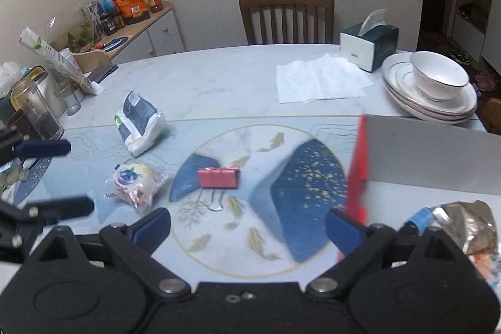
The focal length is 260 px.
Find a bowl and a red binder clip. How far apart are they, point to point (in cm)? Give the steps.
Bowl: pixel (442, 87), depth: about 31.4 cm
Red binder clip: pixel (211, 177), depth: about 34.2 cm
Gap across the image: about 38.1 cm
Depth gap = 34.2 - 31.4 = 2.8 cm
Straight-line distance = sqrt(gap across the image^2 + depth gap^2) = sqrt(38.1^2 + 2.8^2) = 38.2 cm
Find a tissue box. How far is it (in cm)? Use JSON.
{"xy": [367, 51], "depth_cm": 46.6}
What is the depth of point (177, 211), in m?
0.334
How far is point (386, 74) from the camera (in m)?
0.404
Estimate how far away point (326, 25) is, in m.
1.044
